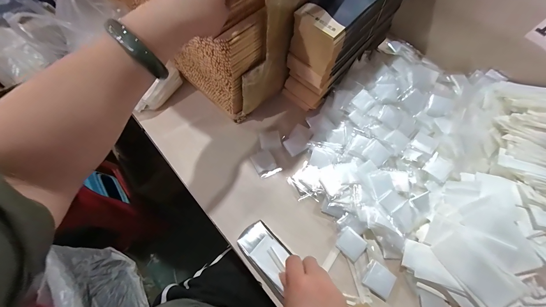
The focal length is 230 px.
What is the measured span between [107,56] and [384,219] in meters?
0.42

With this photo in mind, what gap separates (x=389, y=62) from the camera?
501 mm

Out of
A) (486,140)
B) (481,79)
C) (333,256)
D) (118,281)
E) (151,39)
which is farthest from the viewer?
(118,281)

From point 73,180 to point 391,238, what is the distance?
427mm

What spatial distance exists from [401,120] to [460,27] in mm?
298

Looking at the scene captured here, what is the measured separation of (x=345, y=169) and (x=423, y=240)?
16.2 centimetres

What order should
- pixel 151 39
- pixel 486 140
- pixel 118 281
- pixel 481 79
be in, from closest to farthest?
pixel 151 39 < pixel 486 140 < pixel 481 79 < pixel 118 281

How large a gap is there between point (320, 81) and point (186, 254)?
934 millimetres

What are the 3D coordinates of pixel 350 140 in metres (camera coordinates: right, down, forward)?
(0.148, -0.025, 0.444)

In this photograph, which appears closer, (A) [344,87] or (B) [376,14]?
(B) [376,14]

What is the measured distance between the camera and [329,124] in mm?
471

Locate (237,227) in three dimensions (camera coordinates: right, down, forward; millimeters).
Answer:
(-61, 127, 404)

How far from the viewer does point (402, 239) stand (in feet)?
1.21

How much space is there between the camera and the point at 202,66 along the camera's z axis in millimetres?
417

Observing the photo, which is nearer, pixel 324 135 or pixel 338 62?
pixel 338 62

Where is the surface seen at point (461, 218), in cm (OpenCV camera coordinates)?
(28.8, 9.9, 35.7)

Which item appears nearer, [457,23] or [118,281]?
[457,23]

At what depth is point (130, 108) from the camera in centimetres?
26.4

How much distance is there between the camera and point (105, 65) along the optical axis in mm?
225

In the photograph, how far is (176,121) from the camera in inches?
19.65

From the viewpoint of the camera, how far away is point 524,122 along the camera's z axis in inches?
15.60

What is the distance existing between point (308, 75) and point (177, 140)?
293mm

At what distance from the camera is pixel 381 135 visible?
1.453ft
